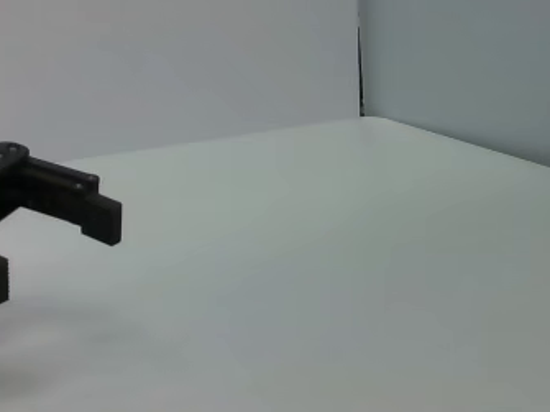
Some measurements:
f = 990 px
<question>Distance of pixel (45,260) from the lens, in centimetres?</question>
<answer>63.4</answer>
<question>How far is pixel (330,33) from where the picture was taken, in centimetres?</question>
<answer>96.4</answer>
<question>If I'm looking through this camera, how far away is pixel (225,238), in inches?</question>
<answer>25.8</answer>
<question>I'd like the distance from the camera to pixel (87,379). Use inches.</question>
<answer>18.4</answer>
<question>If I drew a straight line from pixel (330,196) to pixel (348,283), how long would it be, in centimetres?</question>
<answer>18.1</answer>
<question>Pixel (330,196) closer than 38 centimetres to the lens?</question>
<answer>No</answer>
